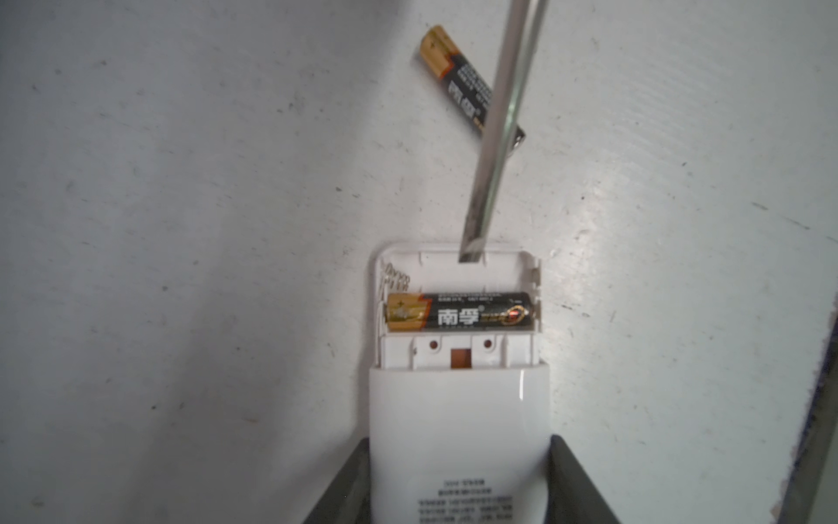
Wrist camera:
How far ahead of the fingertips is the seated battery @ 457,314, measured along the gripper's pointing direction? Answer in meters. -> Around 0.014 meters forward.
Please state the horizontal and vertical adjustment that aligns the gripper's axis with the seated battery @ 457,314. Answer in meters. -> Go 0.003 meters right and 0.041 meters up.
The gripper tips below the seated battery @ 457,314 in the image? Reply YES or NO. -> YES.
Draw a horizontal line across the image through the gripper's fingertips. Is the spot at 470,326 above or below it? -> In the image, the spot at 470,326 is above the gripper's fingertips.
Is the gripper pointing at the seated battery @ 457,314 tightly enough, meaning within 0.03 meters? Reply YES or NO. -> NO.
